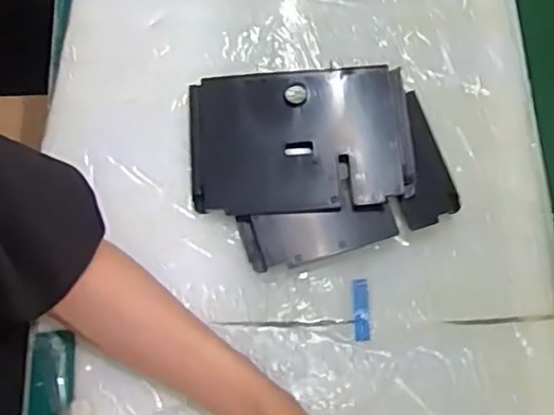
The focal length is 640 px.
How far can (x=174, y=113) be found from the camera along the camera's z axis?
56.8 cm

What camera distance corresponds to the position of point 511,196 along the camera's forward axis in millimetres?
550

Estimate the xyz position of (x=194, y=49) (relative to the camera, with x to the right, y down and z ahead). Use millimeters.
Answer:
(-75, -144, 589)

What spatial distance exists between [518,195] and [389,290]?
0.14 meters

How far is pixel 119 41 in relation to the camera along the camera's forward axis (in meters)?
0.59

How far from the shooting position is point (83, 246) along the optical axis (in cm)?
44.9

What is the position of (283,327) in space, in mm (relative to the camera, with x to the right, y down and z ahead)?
(5, 96, 516)

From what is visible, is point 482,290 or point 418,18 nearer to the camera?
point 482,290

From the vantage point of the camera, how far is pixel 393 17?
60.3 centimetres

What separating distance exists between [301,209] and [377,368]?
0.14 meters

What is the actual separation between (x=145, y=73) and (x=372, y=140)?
0.693ft

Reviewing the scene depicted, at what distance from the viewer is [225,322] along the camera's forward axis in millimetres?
517

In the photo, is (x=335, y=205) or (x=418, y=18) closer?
(x=335, y=205)

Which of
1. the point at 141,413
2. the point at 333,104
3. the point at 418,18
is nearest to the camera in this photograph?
the point at 141,413

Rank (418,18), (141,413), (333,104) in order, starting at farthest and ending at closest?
(418,18) → (333,104) → (141,413)

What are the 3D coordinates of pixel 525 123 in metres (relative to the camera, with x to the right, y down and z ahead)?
(0.228, -0.077, 0.584)

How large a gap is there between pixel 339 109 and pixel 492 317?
21.3 centimetres

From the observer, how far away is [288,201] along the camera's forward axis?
532mm

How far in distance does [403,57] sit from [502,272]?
214 millimetres

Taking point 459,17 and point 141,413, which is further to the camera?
point 459,17

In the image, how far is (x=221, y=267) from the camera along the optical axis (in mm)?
528

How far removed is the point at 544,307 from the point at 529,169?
12.1cm

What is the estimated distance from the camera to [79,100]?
57.3 centimetres
